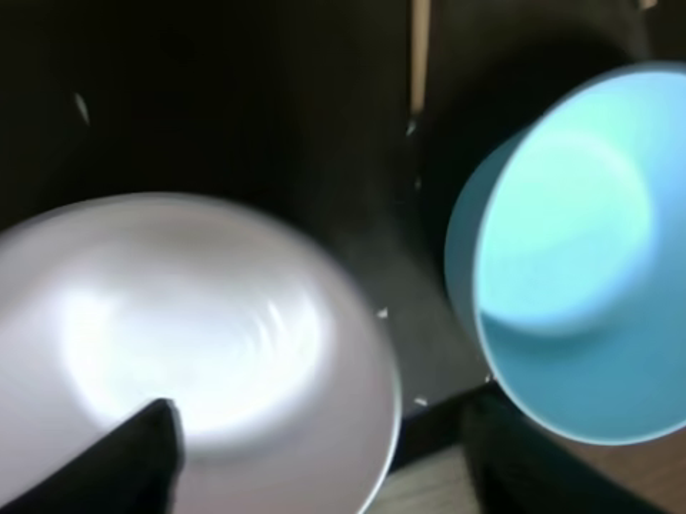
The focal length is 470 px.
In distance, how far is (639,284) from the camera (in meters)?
0.20

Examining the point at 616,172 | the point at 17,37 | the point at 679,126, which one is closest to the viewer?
the point at 17,37

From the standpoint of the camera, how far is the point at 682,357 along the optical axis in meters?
0.18

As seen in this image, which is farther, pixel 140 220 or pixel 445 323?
pixel 445 323

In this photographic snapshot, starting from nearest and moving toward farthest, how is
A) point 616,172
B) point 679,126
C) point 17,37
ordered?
point 17,37 → point 679,126 → point 616,172

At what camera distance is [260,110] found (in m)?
0.16

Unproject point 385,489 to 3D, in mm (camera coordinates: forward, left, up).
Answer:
(197, -18, -98)

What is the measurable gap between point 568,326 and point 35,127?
21.4 centimetres

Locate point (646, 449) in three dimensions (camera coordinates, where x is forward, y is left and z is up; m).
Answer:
(0.223, -0.142, -0.090)

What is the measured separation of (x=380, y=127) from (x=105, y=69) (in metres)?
0.10

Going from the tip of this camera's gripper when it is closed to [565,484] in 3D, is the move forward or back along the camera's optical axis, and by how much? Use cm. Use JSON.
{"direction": "back", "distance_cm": 3.2}

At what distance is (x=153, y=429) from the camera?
88 mm

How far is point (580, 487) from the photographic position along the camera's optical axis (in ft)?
0.21

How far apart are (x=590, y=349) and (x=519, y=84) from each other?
0.11 metres

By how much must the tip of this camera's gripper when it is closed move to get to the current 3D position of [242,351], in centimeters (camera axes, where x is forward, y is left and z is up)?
(7.5, 3.1, -0.1)

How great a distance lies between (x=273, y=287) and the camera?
17.0cm

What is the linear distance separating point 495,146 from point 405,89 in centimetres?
4.2

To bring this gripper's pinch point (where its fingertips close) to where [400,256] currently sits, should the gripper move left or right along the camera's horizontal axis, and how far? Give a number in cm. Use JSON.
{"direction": "right", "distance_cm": 2.8}

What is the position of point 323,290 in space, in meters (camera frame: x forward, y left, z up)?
(0.175, 0.008, -0.013)

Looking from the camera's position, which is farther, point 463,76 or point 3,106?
point 463,76

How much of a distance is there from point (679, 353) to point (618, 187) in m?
0.07

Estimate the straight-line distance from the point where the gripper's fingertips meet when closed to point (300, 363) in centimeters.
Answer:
8.1

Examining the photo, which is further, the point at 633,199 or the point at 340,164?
the point at 633,199

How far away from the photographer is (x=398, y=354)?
18.6 centimetres

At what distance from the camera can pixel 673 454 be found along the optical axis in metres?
0.23

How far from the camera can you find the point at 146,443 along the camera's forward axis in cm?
8.4

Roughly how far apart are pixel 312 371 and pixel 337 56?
0.12m
